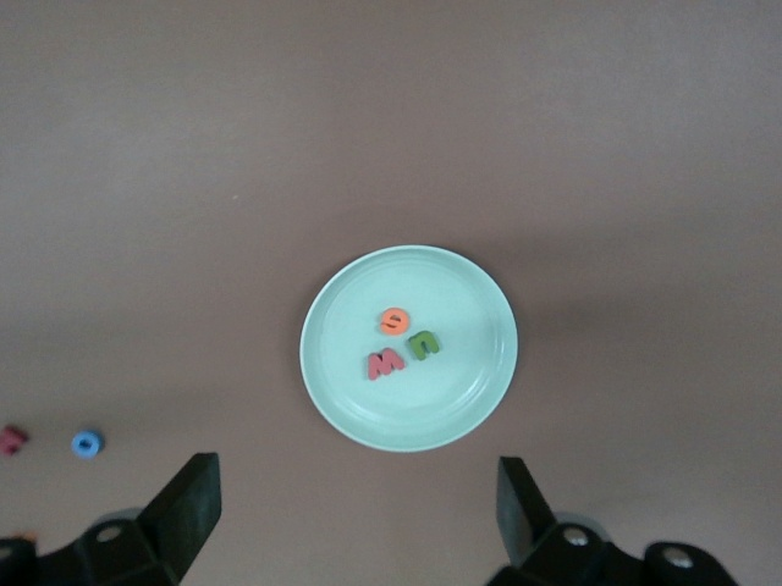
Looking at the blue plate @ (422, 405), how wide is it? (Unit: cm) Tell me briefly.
Looks like 19.8 cm.
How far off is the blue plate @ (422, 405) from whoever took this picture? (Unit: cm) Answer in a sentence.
I'd estimate 46.4 cm.
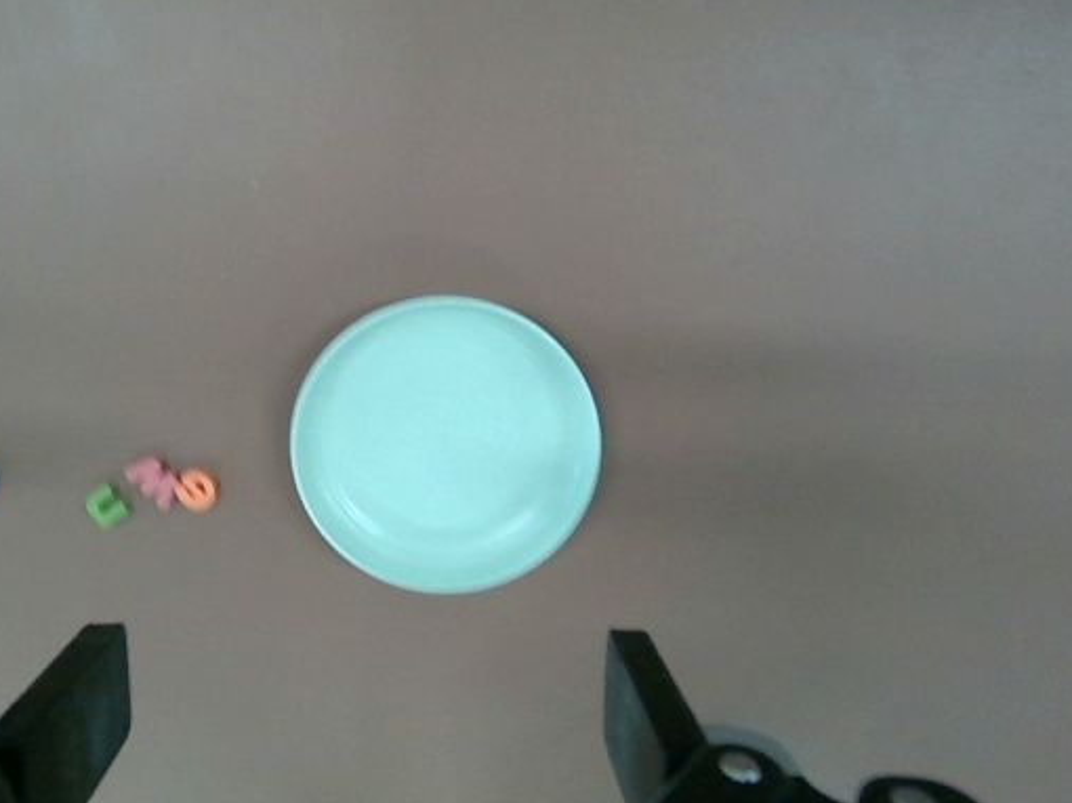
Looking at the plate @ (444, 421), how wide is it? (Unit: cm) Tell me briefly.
Looks like 19.8 cm.
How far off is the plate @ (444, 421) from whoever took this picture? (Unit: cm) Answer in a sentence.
I'd estimate 53.7 cm.
